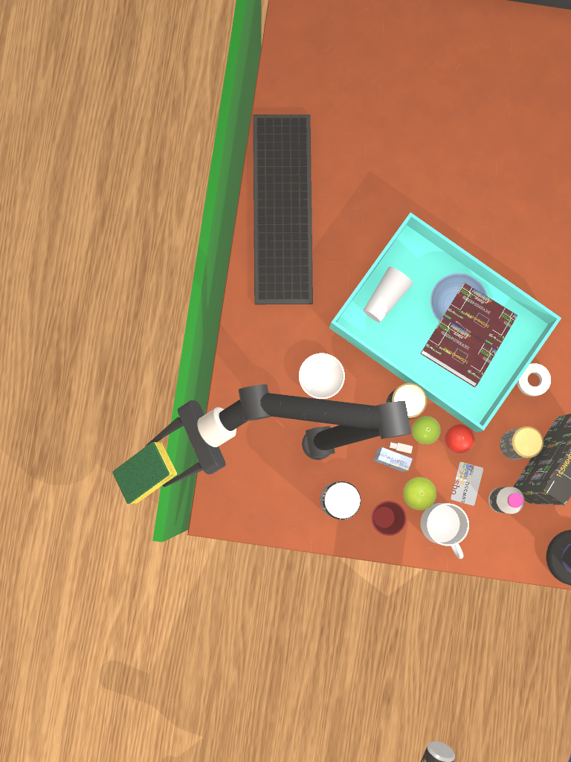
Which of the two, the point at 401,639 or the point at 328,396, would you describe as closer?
the point at 328,396

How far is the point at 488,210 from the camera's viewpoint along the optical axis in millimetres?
2341

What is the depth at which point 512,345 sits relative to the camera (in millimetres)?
2305

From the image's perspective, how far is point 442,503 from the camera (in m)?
2.208

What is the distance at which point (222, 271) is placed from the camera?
2.631 m

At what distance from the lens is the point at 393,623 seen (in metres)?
3.033

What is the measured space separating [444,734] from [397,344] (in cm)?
132.7

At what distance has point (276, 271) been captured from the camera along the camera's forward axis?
2298 mm

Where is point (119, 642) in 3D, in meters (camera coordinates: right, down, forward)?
(-0.484, 0.761, 3.010)

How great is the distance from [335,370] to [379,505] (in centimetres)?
31.4

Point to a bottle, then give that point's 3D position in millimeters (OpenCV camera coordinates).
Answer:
[506, 500], at (461, 249, 2155)

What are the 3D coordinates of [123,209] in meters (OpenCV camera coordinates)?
(-0.495, -0.522, 3.150)

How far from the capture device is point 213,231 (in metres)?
2.184

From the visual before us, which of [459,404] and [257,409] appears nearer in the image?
[257,409]

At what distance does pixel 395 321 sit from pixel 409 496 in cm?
39.3

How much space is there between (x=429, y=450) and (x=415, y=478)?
0.269ft

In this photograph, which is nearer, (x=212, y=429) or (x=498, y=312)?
(x=212, y=429)

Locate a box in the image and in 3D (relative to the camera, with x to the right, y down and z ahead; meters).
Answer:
(392, 459), at (0.228, 0.166, 2.189)

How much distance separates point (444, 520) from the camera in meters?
2.259
